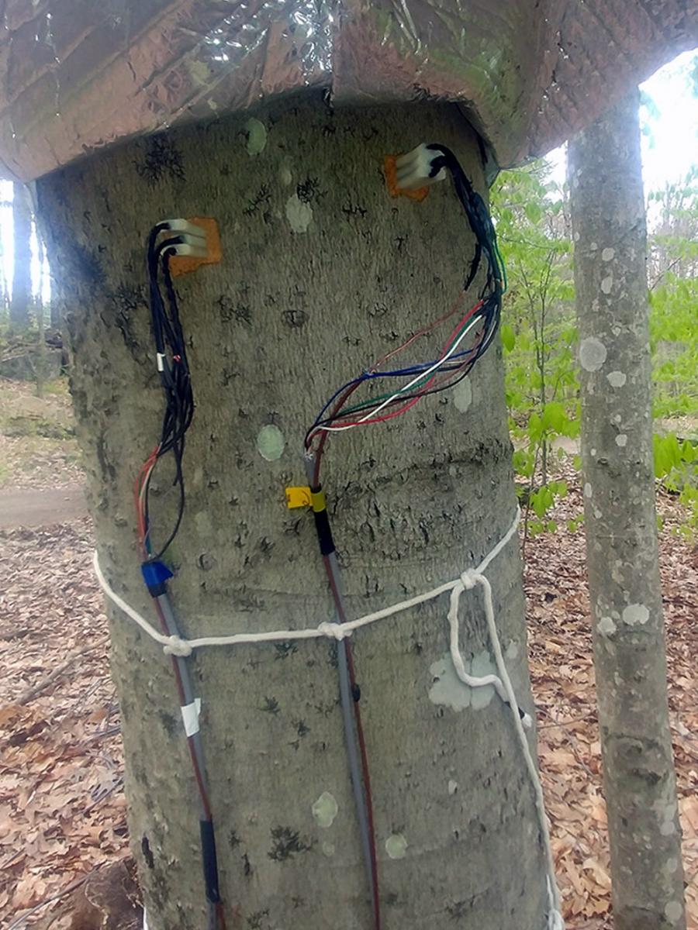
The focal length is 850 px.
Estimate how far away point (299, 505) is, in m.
0.553
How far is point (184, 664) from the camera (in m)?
0.570
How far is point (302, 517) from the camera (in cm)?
55.7
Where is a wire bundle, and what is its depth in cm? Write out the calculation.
Pixel: (450, 349)
Edges: (316, 464), (492, 227)
Span in pixels = sqrt((492 - 316)^2 + (464 - 227)^2) = 295 px
True span ≈ 20.0 cm
Distance = focal length * true span / span in pixels = 850 * 20.0 / 295 = 57.6 cm
